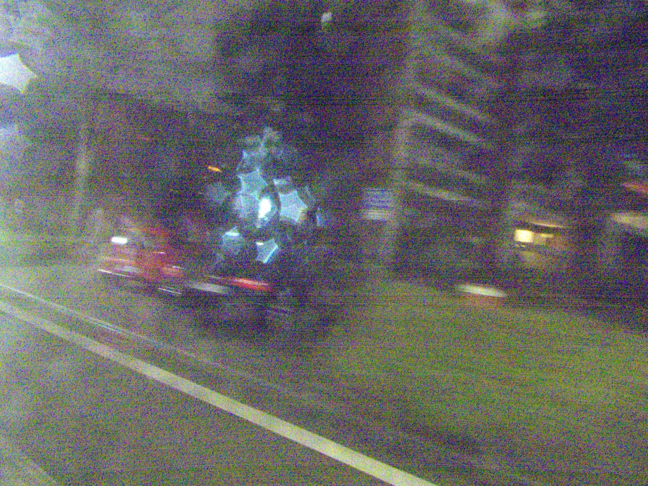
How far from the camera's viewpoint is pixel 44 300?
7640 mm

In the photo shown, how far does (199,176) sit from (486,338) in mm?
16117

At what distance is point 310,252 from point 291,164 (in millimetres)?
3984

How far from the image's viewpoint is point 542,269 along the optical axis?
52.4ft

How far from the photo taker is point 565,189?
17581 millimetres

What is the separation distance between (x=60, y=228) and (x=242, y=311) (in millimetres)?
37701

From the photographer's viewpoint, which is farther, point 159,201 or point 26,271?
point 159,201

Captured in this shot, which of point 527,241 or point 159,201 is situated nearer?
point 159,201

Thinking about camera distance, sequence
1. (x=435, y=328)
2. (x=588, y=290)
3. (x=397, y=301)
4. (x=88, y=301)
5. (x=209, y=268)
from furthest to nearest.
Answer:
(x=588, y=290), (x=88, y=301), (x=209, y=268), (x=397, y=301), (x=435, y=328)

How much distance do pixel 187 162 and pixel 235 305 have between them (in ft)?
48.1

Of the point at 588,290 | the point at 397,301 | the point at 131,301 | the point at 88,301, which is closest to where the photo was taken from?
the point at 397,301

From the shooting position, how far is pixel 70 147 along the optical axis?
137 ft

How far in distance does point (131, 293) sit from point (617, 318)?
11335 millimetres

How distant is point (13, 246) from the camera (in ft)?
38.6

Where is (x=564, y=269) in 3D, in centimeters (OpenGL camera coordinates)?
(979, -105, -1593)

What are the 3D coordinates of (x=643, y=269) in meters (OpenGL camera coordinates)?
(11.68, -0.92, -14.22)

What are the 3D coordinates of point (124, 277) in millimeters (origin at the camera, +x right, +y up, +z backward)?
(-4530, -751, -9221)

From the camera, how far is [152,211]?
1816 centimetres

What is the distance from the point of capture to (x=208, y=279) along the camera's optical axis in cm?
624

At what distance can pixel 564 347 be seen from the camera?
455cm

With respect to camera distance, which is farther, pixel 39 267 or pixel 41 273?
pixel 39 267

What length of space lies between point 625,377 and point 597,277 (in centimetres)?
1562

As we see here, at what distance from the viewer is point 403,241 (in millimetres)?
14231
